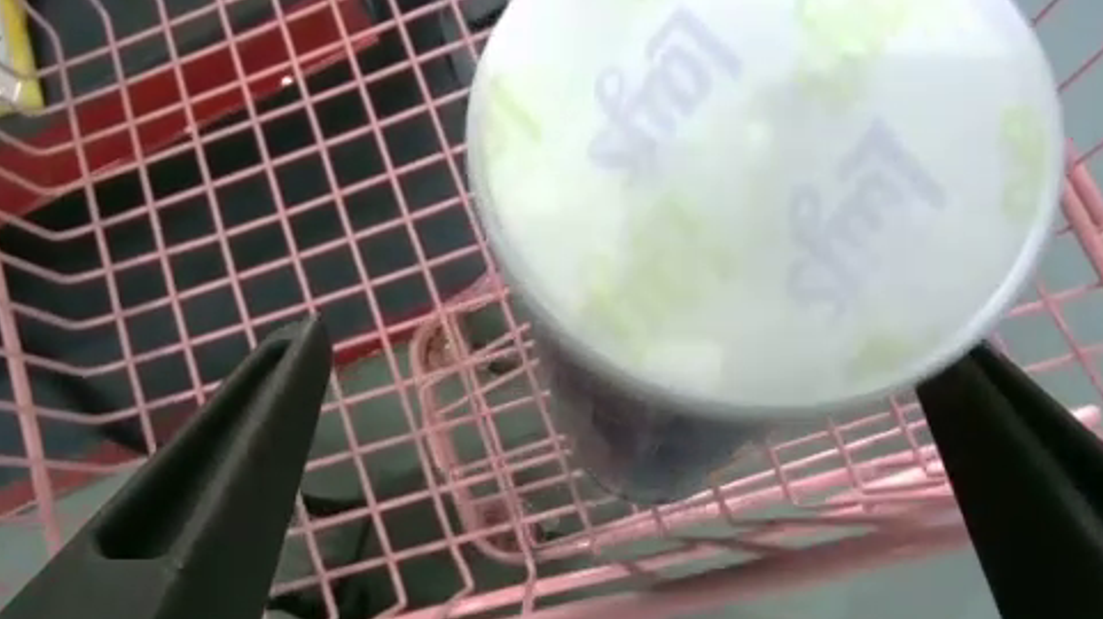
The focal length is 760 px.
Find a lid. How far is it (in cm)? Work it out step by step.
Location: (767, 145)
Opposite edges: (473, 184), (1058, 184)
Apparent size = 1058 − 473 = 585 px
True size ≈ 6.5 cm
Distance = focal length × true size / apparent size = 760 × 6.5 / 585 = 8.4 cm
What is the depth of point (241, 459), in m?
0.091
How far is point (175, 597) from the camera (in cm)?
7.6
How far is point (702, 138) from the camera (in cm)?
8.7
